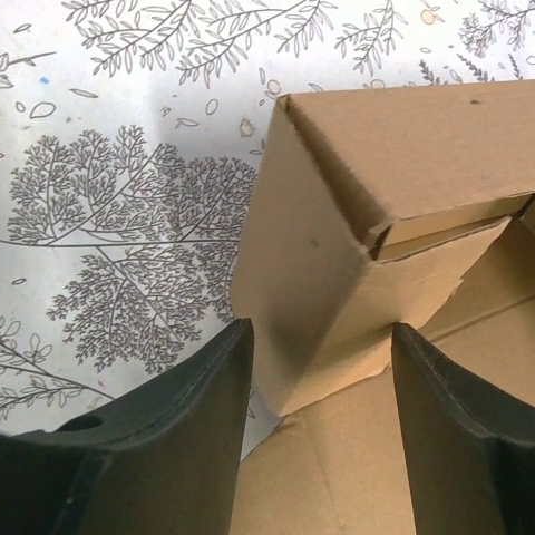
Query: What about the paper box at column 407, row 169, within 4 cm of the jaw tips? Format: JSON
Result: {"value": false}
